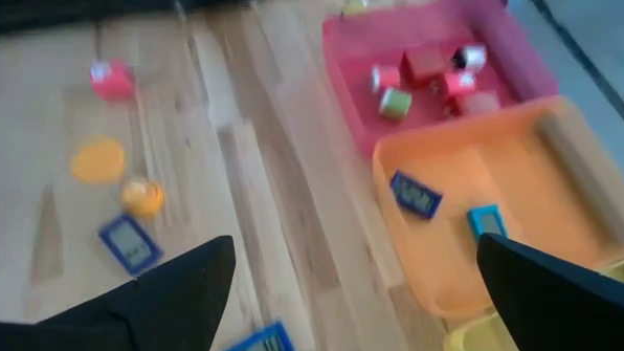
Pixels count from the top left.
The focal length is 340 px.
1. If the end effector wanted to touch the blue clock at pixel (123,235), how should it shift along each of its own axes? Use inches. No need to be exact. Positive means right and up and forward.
-9, -5, 9
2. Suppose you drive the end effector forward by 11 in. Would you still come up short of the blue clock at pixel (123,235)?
No.
